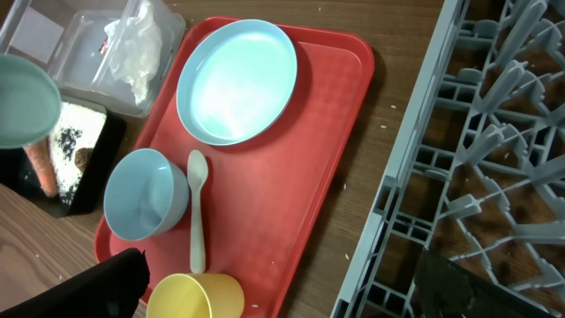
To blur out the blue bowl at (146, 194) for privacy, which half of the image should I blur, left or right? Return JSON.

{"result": "left"}

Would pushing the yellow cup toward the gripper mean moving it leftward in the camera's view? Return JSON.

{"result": "no"}

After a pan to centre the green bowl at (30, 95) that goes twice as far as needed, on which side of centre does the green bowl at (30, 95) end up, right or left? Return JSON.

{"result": "right"}

